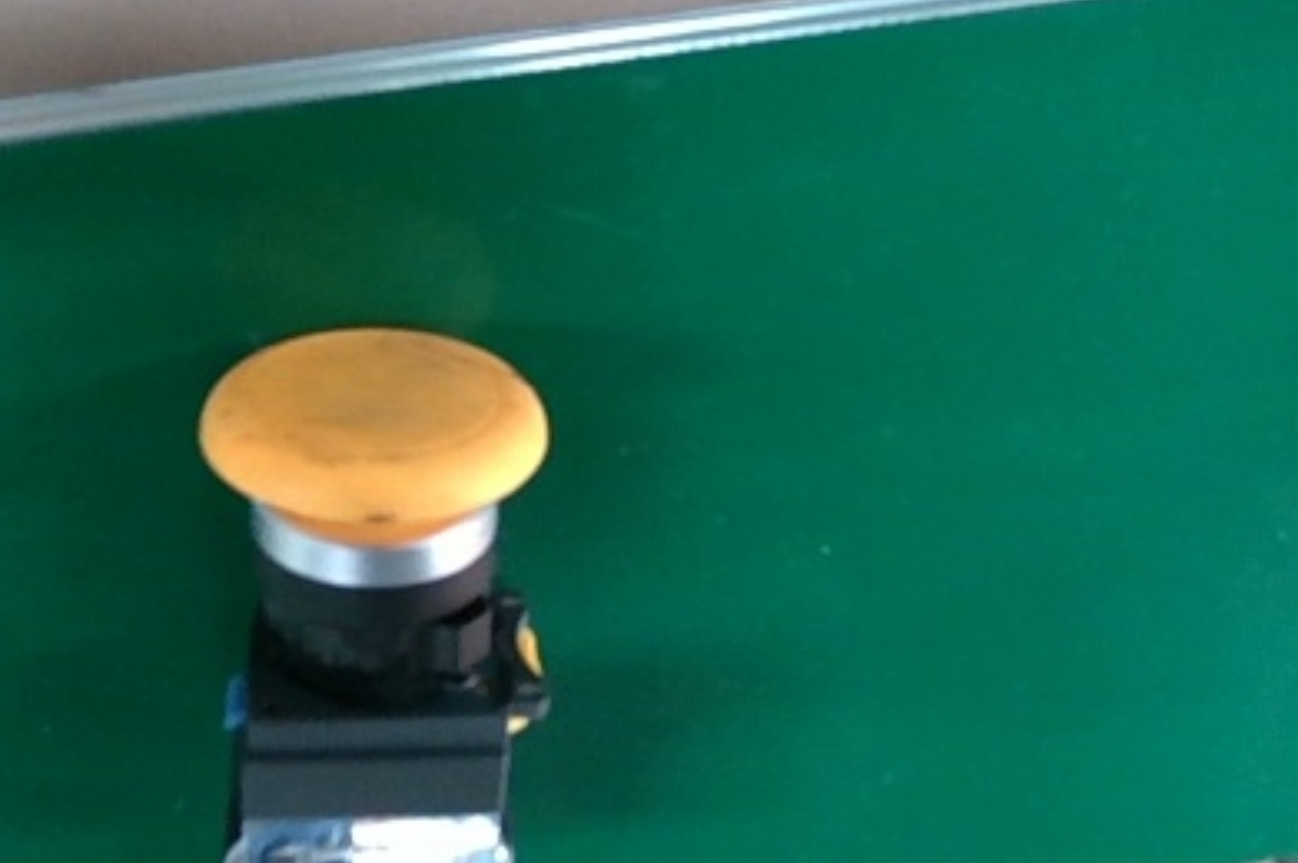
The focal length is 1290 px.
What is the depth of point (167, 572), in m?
0.169
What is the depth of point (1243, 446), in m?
0.185
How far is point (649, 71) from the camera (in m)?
0.151
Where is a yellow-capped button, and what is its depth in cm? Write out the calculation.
Location: (376, 436)
Endpoints: (200, 438), (546, 438)
Size in the image = 546 - 200 = 346 px
Physical size ≈ 3.9 cm
Depth = focal length × physical size / size in the image = 1290 × 3.9 / 346 = 14.5 cm
